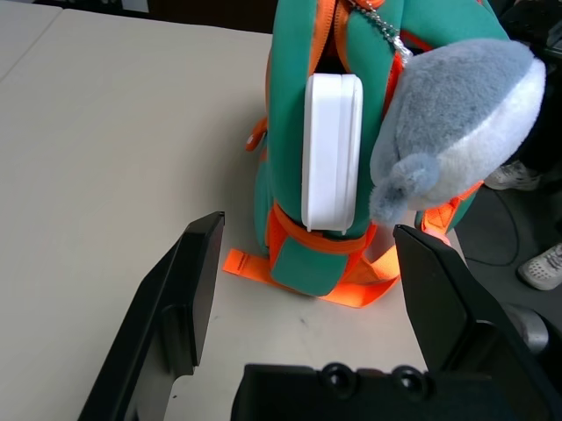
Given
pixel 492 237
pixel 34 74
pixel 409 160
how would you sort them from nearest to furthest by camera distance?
pixel 409 160
pixel 34 74
pixel 492 237

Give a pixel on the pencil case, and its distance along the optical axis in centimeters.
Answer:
[331, 151], 18.3 centimeters

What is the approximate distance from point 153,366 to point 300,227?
17.6 cm

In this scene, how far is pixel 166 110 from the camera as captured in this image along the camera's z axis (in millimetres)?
460

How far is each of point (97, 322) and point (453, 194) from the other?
0.296m

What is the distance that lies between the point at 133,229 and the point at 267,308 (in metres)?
0.160

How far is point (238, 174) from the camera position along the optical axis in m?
0.407

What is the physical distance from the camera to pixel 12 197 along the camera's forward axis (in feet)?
1.191

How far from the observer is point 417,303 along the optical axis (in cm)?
11.0

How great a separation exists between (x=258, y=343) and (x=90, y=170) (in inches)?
10.65

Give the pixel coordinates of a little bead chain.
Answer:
[376,19]

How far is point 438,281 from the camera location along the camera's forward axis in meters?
0.098

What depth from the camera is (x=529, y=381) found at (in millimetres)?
69

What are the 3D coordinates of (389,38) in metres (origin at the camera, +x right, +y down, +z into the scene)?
(0.055, -0.088, 0.174)

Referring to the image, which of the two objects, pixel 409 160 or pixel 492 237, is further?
pixel 492 237

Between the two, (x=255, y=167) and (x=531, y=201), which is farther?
(x=531, y=201)

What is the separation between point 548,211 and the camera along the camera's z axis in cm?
153.9

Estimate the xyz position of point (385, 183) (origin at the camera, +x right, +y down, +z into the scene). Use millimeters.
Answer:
(47, -13, 158)

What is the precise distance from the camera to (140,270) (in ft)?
1.088
